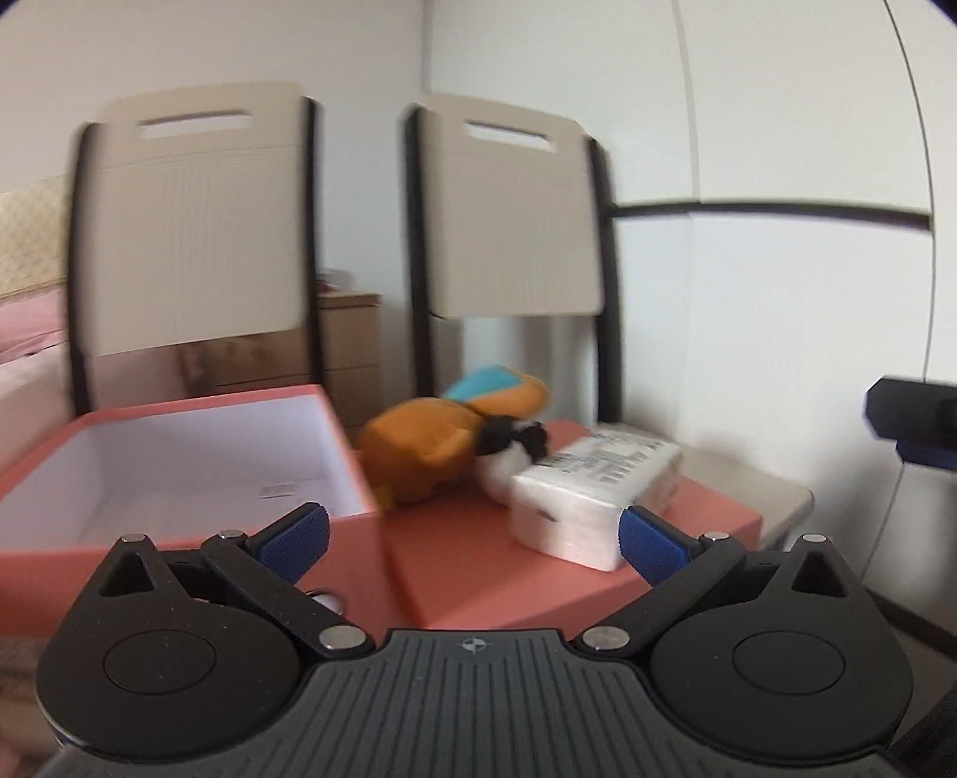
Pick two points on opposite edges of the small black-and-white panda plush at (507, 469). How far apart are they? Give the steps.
Actual size ≈ 7.1 cm
Endpoints: (501, 502), (517, 420)
Size in the image = √((517 − 501)² + (502 − 420)²) = 84 px
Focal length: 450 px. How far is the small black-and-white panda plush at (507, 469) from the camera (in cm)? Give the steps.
Distance from the camera = focal length × actual size ÷ size in the image = 450 × 7.1 ÷ 84 = 38.0 cm
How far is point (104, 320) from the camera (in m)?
0.378
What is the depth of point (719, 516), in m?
0.337
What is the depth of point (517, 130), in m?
0.577
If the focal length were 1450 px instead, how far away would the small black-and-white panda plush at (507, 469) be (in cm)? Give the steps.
Distance from the camera = focal length × actual size ÷ size in the image = 1450 × 7.1 ÷ 84 = 122.6 cm
